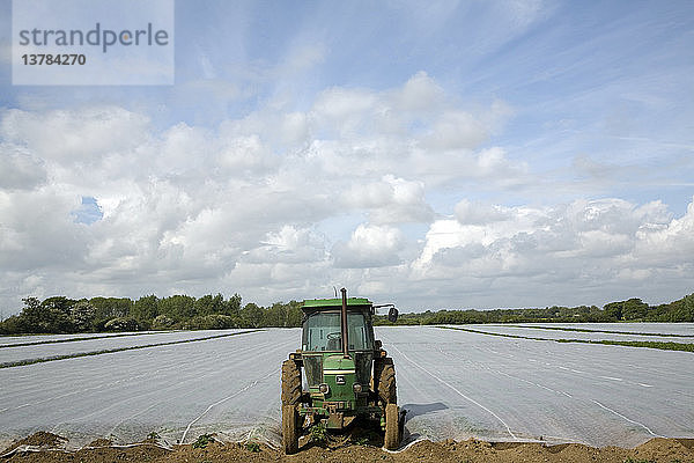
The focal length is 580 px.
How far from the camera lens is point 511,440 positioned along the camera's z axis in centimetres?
938

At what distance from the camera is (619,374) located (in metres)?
17.8

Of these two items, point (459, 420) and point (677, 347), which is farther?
point (677, 347)

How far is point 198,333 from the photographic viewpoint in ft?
209

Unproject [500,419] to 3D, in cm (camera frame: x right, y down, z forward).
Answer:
(279, 342, 1057)

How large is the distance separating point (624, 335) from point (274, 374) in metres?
33.3

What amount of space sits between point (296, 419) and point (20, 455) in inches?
170

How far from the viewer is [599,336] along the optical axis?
41906 millimetres

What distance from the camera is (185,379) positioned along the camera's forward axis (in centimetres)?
1811

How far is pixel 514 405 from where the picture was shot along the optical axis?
11914 millimetres

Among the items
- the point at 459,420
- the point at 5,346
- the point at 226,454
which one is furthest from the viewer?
the point at 5,346

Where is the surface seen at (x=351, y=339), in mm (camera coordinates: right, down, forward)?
(66, 1774, 9531)

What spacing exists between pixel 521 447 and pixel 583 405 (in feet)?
11.9

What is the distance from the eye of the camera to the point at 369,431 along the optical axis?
10.2 m

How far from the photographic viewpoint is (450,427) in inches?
399

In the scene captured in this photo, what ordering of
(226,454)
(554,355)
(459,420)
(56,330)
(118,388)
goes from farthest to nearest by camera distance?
(56,330), (554,355), (118,388), (459,420), (226,454)

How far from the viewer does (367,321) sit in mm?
9727

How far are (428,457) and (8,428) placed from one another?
7.65m

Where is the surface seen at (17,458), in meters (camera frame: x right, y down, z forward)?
(-5.00, 3.46, 8.84)

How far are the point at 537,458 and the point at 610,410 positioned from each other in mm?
3672

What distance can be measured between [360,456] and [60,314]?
6759cm

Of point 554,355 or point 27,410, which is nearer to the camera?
point 27,410

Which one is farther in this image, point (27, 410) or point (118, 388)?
point (118, 388)
